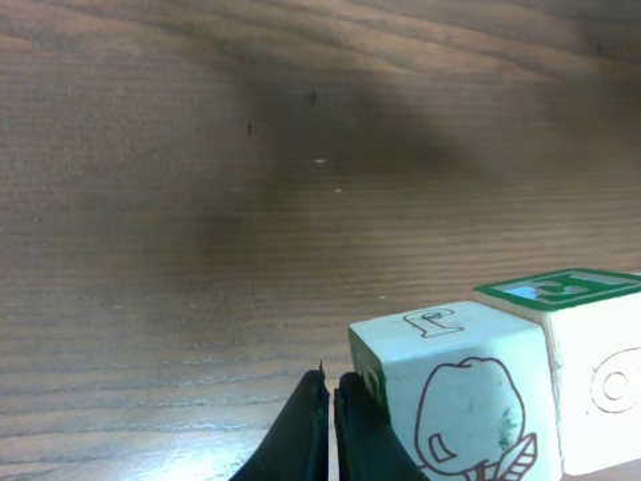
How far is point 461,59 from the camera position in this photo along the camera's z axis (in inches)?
9.74

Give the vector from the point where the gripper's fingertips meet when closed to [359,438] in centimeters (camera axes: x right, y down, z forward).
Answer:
(0.4, -0.4, -3.1)

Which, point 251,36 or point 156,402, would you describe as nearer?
point 156,402

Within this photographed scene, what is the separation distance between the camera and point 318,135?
0.220 meters

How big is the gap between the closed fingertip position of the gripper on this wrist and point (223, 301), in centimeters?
11.3

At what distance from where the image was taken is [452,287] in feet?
0.732

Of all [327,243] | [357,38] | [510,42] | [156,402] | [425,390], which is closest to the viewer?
[425,390]

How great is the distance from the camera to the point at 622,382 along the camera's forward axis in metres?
0.081

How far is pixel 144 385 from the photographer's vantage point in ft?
0.607

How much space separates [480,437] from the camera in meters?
0.076

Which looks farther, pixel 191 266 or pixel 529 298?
pixel 191 266

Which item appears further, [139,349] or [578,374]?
[139,349]

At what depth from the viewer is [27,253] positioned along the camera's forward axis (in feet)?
0.602

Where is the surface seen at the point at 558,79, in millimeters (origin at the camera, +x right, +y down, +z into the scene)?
(147, -99, 261)

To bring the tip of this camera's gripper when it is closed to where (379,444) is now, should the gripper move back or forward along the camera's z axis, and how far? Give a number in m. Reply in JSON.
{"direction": "back", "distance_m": 0.033}

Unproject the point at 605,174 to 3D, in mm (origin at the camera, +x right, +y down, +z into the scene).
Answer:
(174, -40, 257)

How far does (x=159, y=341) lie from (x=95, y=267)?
42 mm

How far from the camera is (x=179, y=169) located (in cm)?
20.3

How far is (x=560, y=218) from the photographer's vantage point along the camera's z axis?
245mm

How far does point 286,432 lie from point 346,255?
150 mm

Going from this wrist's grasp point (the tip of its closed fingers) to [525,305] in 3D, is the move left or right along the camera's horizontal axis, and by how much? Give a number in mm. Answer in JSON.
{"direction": "right", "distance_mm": 39}

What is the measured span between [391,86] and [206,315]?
0.153m

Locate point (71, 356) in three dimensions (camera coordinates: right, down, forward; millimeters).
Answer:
(-103, 48, 181)

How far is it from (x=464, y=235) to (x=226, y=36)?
159 millimetres

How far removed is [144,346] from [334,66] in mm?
166

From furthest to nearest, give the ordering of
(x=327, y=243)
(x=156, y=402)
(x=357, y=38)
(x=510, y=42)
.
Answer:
(x=510, y=42)
(x=357, y=38)
(x=327, y=243)
(x=156, y=402)

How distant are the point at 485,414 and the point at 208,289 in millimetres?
145
